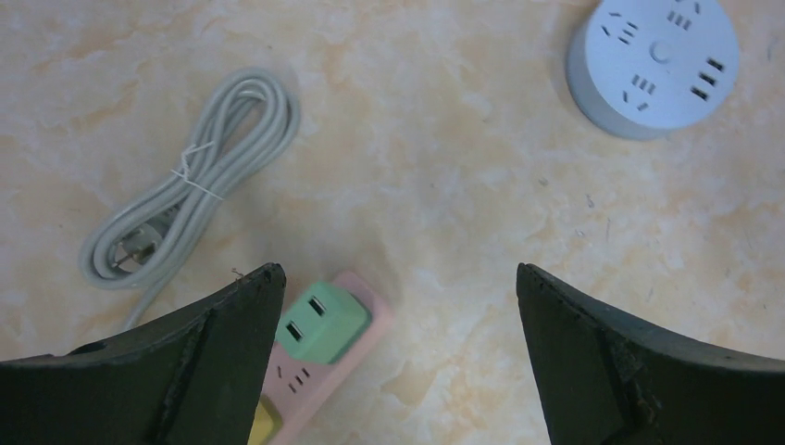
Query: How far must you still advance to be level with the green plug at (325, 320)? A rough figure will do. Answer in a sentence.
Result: Looking down the gripper's axis, the fingertips are behind the green plug at (325, 320) by 15 mm.
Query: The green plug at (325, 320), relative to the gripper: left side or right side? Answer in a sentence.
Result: Relative to my fingers, the green plug at (325, 320) is on my left.
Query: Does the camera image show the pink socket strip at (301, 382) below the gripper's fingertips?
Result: Yes.
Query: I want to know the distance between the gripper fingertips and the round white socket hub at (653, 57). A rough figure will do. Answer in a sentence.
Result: The round white socket hub at (653, 57) sits 252 mm from the gripper's fingertips.
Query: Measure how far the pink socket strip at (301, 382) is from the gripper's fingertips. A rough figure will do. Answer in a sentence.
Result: The Euclidean distance from the gripper fingertips to the pink socket strip at (301, 382) is 144 mm.
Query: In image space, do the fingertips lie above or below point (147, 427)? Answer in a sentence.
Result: In the photo, the fingertips are above point (147, 427).
